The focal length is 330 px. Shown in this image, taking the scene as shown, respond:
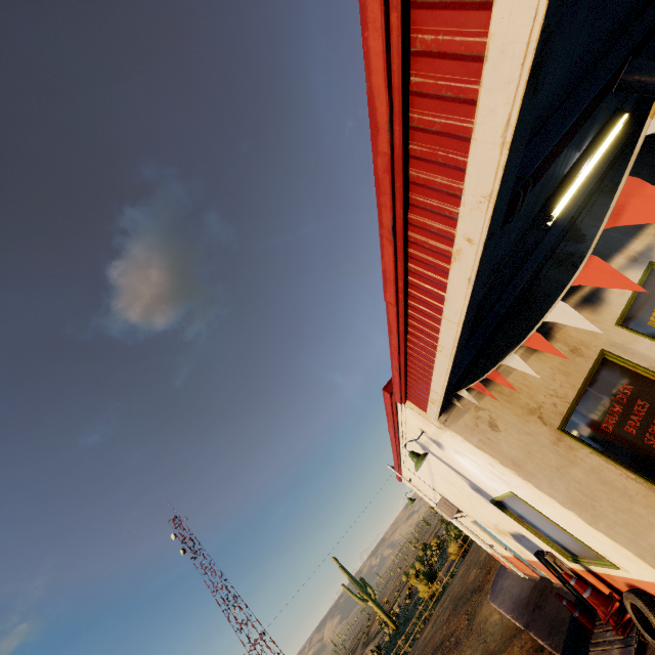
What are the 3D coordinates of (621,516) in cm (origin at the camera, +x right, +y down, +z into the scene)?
(393, 252, 437)

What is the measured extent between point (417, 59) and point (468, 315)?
199 cm

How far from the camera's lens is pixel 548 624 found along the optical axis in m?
7.77

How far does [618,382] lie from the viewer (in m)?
5.30

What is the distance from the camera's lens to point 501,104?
151 cm

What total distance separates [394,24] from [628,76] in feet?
11.7

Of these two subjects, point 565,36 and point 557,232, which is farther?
point 557,232

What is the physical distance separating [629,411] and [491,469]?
2.24 m

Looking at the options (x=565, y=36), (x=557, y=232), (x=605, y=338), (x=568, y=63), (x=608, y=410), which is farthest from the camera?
(x=557, y=232)

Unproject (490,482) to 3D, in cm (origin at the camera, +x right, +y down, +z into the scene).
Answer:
(296, 281, 593)

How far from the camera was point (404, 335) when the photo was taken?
3809 millimetres

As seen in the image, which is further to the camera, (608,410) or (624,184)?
(608,410)

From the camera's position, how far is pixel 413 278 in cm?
299

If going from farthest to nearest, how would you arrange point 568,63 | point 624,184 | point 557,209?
1. point 557,209
2. point 568,63
3. point 624,184

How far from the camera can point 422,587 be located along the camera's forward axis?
2809 cm

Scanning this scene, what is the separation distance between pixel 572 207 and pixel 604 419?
460cm

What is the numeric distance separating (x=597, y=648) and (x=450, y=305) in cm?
725

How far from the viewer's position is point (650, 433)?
15.9ft

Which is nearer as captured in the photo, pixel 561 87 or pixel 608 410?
pixel 561 87

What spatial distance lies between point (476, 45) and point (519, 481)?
5446mm

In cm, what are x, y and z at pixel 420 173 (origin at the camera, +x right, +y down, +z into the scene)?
(60, -99, 211)

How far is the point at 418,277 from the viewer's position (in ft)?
9.64

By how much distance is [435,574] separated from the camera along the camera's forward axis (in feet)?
92.4
